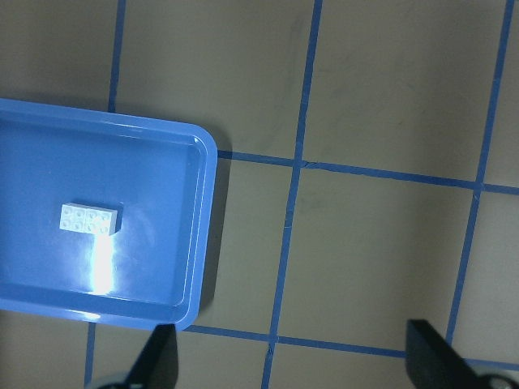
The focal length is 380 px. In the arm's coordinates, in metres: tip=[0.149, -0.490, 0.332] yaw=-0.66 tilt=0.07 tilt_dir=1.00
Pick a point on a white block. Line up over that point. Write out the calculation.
White block: at (96, 220)
Where the gripper would land: (273, 228)
Error right in the image ~ -0.223 m
Error up in the image ~ 0.017 m
Image right, in the arm's axes = (cos(yaw), sin(yaw)) = (cos(-0.66), sin(-0.66)) = (0.790, -0.613)
Image up, in the arm's axes = (-sin(yaw), cos(yaw)) = (0.613, 0.790)
Move = error right * image right + error up * image up = -0.223 * (0.790, -0.613) + 0.017 * (0.613, 0.790) = (-0.166, 0.150) m
Target = tip + move = (0.149, -0.490) + (-0.166, 0.150) = (-0.017, -0.340) m
Length of the move = sqrt((-0.166)**2 + 0.150**2) = 0.224 m
Lined up already (within 0.02 m)? 0.224 >= 0.02, so no
